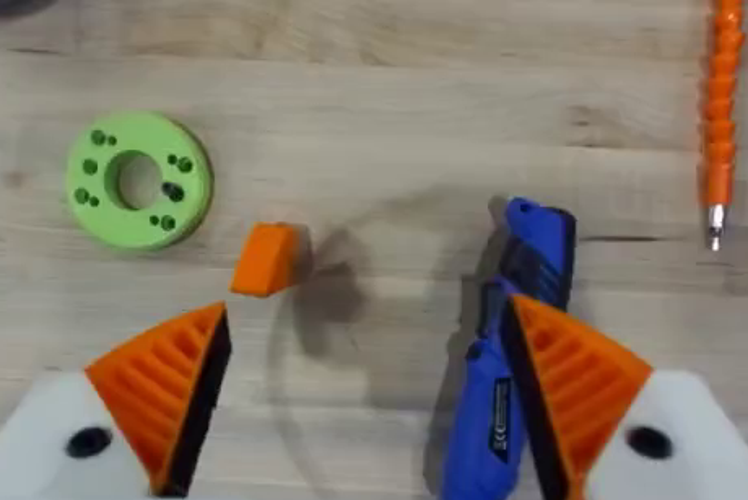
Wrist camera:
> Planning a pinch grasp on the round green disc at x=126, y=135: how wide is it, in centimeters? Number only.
9.0
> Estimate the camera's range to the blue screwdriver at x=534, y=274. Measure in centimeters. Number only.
35.7
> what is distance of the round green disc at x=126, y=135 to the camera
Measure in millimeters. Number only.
375
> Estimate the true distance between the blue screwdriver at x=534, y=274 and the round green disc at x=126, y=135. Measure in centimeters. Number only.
26.7
